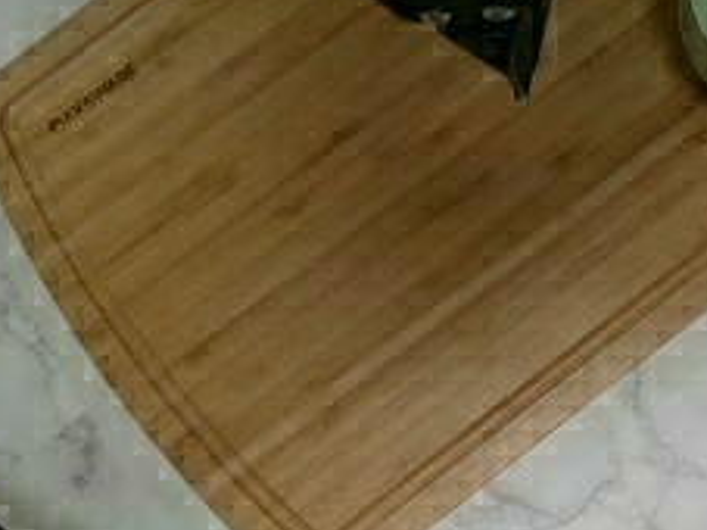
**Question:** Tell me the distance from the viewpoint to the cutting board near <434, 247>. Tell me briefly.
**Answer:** The distance from the camera to the cutting board near <434, 247> is 44.6 centimetres.

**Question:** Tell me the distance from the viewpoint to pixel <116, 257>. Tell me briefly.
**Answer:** The distance from the camera to pixel <116, 257> is 47.1 centimetres.

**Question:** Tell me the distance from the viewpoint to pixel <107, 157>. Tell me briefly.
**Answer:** The distance from the camera to pixel <107, 157> is 48.0 centimetres.

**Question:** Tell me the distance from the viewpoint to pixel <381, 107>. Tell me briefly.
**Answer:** The distance from the camera to pixel <381, 107> is 46.0 centimetres.

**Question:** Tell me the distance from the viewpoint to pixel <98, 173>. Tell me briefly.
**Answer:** The distance from the camera to pixel <98, 173> is 48.0 centimetres.

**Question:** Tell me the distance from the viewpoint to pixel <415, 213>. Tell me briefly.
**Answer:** The distance from the camera to pixel <415, 213> is 45.0 centimetres.

